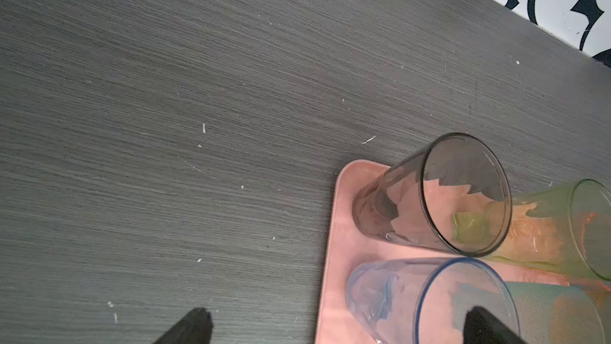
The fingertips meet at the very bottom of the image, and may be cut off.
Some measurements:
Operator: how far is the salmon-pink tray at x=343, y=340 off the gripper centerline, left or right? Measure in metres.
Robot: Right by 0.010 m
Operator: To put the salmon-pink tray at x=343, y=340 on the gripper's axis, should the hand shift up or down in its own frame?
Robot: Down
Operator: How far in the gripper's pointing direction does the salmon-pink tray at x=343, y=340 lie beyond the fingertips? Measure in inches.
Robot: Roughly 4.3 in
